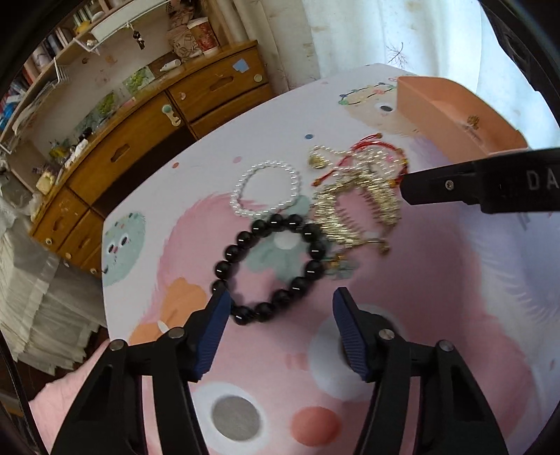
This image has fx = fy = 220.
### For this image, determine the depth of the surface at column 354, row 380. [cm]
11.3

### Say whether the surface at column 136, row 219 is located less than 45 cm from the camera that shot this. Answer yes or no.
Yes.

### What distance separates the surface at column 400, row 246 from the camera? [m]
0.148

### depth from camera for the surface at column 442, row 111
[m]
0.146

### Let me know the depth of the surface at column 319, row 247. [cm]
15.6

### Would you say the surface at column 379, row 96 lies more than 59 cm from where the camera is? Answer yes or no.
No.

